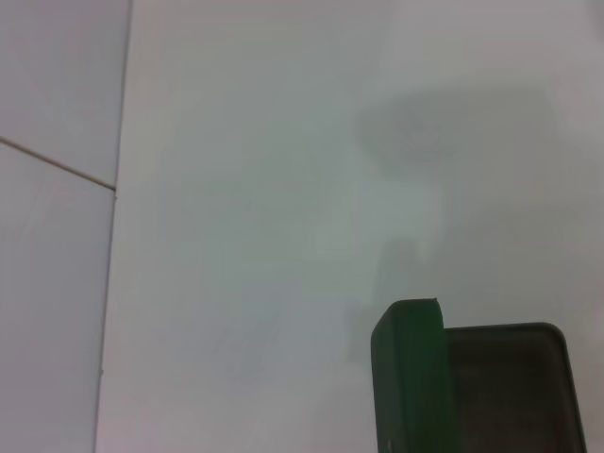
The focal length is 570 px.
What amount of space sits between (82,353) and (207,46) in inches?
10.01

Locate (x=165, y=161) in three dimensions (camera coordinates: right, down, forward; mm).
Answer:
(-102, -53, 452)

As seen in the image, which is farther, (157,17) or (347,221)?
(157,17)

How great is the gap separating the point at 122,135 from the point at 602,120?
13.84 inches

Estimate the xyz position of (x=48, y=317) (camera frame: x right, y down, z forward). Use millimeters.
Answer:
(-164, 59, 384)

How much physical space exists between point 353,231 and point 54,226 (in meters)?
0.207

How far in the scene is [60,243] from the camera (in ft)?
1.321

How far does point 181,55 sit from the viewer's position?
18.84 inches

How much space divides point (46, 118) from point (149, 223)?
103mm

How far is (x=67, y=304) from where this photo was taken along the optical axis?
399 mm

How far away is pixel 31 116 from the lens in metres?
0.399

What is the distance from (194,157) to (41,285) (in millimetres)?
141

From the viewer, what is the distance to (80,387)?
1.309ft

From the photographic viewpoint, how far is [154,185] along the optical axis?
0.450 m

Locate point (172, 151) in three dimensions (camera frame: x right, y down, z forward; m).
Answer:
(-0.097, -0.061, 0.452)

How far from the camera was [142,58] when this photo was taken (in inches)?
19.71

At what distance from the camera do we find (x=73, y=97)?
43.6 centimetres

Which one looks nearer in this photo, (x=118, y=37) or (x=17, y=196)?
(x=17, y=196)

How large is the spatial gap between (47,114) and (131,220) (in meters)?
0.096

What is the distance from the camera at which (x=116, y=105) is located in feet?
1.556
